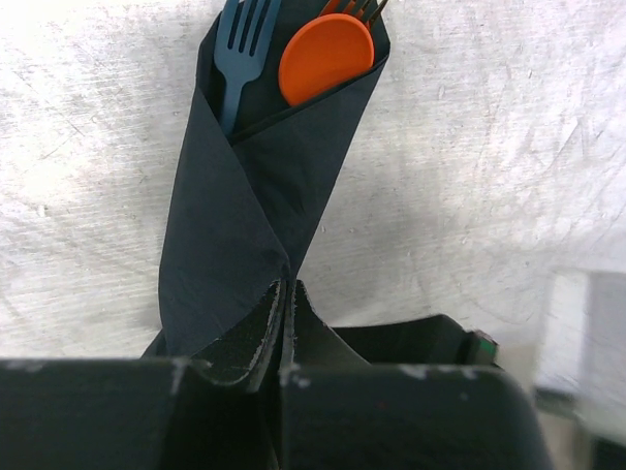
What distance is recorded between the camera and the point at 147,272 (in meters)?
0.209

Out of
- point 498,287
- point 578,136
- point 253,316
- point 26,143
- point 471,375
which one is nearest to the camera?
point 471,375

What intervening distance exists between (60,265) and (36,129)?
6.6cm

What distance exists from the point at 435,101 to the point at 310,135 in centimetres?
7.3

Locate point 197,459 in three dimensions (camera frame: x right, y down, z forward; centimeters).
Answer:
(-1.1, 2.1, 3.7)

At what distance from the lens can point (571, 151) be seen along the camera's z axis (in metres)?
0.254

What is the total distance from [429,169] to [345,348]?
0.169 metres

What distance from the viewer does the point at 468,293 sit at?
28.5 cm

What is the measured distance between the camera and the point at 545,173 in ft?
0.839

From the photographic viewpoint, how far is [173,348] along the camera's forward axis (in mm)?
208

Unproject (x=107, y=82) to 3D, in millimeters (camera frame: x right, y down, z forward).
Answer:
(-85, -63, 166)

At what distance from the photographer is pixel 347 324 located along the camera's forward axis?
0.266 metres

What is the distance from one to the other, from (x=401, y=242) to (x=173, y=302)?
13.5 centimetres

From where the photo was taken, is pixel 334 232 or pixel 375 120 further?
pixel 334 232

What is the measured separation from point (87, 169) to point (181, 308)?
0.258 ft

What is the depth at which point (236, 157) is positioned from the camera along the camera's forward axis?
178 mm

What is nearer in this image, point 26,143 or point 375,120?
point 26,143

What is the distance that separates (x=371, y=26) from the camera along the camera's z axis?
18.1 centimetres

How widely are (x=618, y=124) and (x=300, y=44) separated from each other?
21.5cm

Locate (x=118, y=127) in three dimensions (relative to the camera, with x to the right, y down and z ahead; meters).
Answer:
(-0.085, -0.047, 0.174)

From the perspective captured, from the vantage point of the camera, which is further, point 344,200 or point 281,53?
point 344,200

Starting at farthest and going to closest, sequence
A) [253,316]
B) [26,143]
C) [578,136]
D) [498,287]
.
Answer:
1. [498,287]
2. [578,136]
3. [26,143]
4. [253,316]

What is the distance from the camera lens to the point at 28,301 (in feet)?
0.647
